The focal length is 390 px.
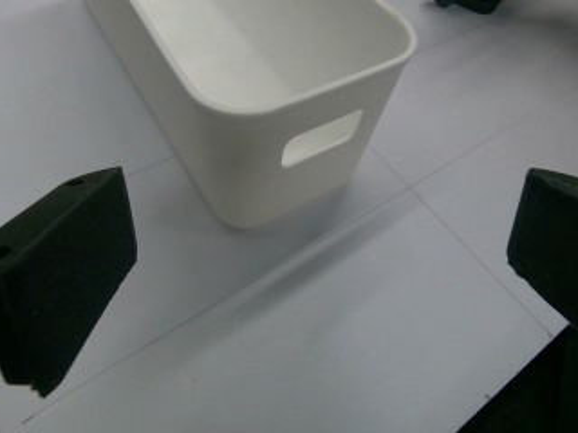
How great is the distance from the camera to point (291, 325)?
18.8 cm

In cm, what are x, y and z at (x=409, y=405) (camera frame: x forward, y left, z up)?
(17.3, -5.4, -8.4)

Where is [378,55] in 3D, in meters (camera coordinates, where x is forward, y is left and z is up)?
(0.181, -0.042, 0.075)

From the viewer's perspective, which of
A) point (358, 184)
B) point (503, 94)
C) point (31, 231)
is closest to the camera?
point (31, 231)

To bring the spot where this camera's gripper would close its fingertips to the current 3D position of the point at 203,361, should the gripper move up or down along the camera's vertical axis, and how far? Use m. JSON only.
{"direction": "down", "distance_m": 0.070}

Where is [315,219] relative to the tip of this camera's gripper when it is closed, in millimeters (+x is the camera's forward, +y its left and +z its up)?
(112, -8, -6)

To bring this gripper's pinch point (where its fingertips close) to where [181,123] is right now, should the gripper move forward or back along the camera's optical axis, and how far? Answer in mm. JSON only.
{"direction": "forward", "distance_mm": 66}

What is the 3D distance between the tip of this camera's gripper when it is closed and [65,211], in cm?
6.0

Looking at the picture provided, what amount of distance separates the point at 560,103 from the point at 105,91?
32.5cm

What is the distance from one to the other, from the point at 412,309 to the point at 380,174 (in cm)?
8.5

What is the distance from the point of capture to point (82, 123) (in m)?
0.241

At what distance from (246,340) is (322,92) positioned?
0.378 feet

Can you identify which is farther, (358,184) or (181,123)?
(358,184)

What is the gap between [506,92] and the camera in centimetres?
28.9

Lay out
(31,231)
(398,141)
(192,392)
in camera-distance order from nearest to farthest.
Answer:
(31,231), (192,392), (398,141)

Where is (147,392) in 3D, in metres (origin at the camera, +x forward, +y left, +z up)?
(0.168, 0.061, -0.075)

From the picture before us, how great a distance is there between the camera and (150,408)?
165 millimetres

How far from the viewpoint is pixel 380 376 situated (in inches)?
7.03

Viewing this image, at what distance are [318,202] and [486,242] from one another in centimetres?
9.8

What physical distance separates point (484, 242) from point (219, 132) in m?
0.165

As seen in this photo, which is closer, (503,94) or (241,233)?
(241,233)

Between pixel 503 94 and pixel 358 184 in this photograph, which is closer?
pixel 358 184

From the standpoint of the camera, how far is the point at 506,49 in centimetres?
31.6

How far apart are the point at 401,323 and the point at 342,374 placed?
0.129ft

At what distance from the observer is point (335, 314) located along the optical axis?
0.192 metres

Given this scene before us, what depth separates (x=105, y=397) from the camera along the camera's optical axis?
16.6 centimetres

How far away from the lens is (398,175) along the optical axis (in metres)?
0.240
